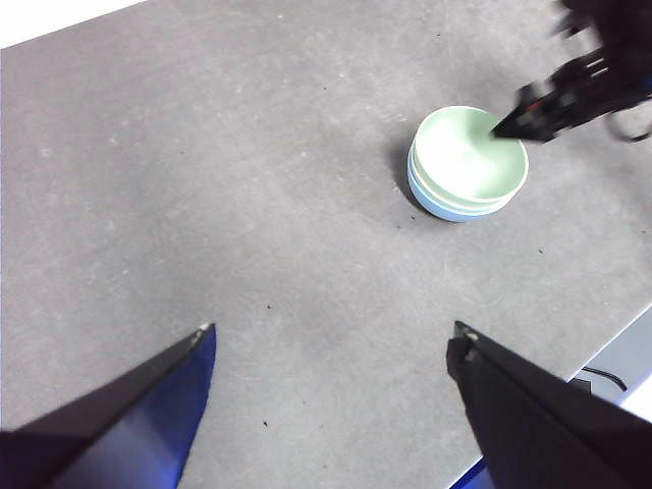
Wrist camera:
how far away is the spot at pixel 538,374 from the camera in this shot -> roughly 0.098m
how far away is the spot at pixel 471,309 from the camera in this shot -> roughly 0.546m
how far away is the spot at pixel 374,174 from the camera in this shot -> roughly 0.620m
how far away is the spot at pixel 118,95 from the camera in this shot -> roughly 0.640m
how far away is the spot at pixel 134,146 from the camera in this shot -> roughly 0.605m
